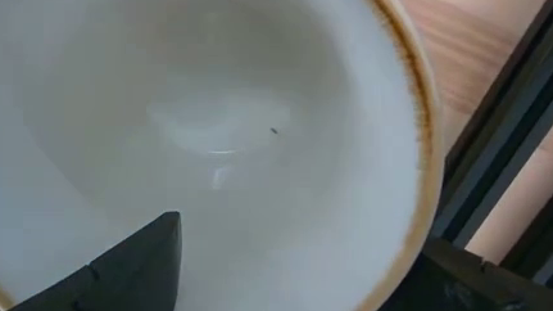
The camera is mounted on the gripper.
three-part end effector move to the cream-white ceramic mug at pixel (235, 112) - Left by 9mm / up by 15mm / forward by 55mm
